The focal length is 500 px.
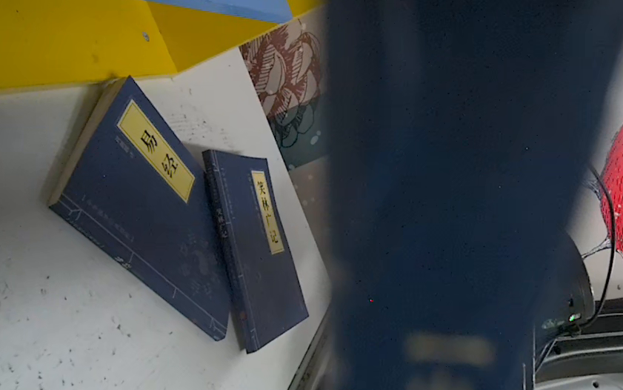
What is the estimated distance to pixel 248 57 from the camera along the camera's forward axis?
81.7 centimetres

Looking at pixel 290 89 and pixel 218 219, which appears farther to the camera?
pixel 290 89

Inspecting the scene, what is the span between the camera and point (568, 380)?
0.438 m

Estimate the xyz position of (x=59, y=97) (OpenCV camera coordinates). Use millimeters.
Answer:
(-178, -66, 388)

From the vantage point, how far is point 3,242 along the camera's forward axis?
12.15 inches

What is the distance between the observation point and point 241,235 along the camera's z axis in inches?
20.33

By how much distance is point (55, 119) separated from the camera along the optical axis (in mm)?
375

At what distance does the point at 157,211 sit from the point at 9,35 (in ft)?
0.497

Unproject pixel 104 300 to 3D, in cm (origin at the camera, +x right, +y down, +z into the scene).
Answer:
(-13.6, 6.6, 36.1)

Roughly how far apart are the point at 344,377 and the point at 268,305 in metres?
0.481

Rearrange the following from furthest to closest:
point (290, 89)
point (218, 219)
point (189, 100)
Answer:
point (290, 89), point (189, 100), point (218, 219)

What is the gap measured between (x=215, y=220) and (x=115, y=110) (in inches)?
5.46

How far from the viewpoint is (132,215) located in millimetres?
400

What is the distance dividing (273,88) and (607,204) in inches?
21.25

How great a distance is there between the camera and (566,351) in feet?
1.268

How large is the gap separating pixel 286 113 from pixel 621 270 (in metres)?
0.571

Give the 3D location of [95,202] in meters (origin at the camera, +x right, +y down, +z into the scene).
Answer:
(-0.146, 0.004, 0.369)

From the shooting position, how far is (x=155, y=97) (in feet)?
1.641

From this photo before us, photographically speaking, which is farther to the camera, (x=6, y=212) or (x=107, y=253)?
(x=107, y=253)

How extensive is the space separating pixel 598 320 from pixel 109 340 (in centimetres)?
37.8

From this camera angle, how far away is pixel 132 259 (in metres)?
0.390

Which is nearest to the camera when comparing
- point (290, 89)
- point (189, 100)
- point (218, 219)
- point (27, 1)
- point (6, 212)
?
point (6, 212)
